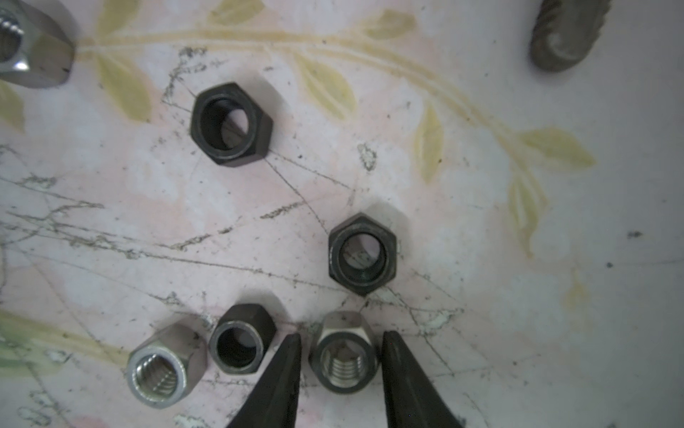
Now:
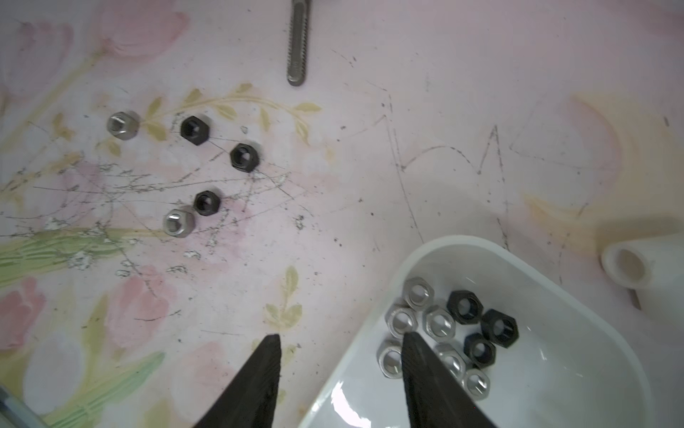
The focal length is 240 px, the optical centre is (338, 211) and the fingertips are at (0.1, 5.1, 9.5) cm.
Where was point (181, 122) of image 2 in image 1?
[196, 84]
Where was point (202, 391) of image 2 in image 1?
out of view
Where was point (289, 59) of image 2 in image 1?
out of view
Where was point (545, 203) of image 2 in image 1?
out of view
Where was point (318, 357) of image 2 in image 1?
out of view
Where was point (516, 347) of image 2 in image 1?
out of view
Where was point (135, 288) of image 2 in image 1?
out of view
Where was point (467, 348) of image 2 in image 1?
out of view
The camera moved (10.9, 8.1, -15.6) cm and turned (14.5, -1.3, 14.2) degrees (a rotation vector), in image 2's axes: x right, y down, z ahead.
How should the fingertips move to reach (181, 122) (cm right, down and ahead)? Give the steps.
In image 1: (196, 84)
Lens distortion: small
Without the rotation = (196, 84) rotated by (-14.5, 1.3, -14.2) degrees = (196, 188)
Parallax in y = 188 − 122 = 66 px
Pixels from centre = 188 − 211 = -23 px
Depth = (focal length × move down − pixels from centre × move ahead) ÷ parallax = (240 × 8.1 − (-23) × (-15.6)) ÷ 66 = (1944 − 358.8) ÷ 66 = 1585.2 ÷ 66 = 24.0 cm
Right of the camera ≈ -15.7 cm
Down from the camera ≈ -8.2 cm
Offset = (right, down, depth) − fingertips = (-15.7, -8.2, 24.0) − (0.1, 5.1, 9.5) = (-15.8, -13.3, 14.5) cm
If I closed now, would that point be between the fingertips? no
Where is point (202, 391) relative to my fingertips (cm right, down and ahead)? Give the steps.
In image 1: out of view, so can't triangulate
Depth by eye ≈ 21.4 cm
Right of the camera ≈ -12.2 cm
Down from the camera ≈ 15.0 cm
Offset = (right, down, depth) − fingertips = (-12.2, 15.0, 21.4) − (0.1, 5.1, 9.5) = (-12.3, 9.9, 11.9) cm
If I closed now, would that point be between the fingertips? no
